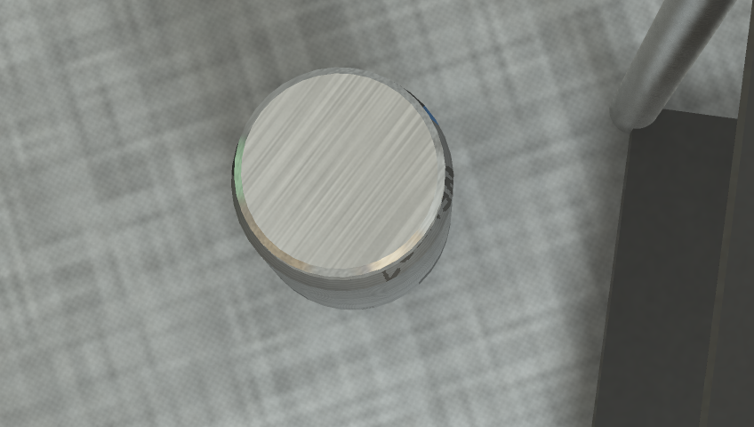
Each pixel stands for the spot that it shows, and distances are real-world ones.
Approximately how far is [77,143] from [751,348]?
340 mm

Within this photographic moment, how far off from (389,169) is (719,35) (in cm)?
15.9

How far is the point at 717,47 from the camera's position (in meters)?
0.686

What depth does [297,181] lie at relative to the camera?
57.5 centimetres

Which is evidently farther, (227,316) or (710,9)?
(227,316)

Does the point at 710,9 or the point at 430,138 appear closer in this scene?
the point at 710,9

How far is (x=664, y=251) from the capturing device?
0.668 metres

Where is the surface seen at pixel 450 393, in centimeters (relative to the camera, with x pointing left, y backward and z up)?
(-2.3, -67.6, -5.5)

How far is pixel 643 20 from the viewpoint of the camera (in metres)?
0.687

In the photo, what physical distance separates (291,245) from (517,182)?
12.9cm

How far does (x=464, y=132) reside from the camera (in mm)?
685

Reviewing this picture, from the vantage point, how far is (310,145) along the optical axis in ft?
1.889

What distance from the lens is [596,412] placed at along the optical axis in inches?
26.11

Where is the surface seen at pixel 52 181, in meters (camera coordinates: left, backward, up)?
(0.101, -0.686, 0.010)

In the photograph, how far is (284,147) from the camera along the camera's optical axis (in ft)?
1.889

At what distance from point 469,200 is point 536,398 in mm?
65
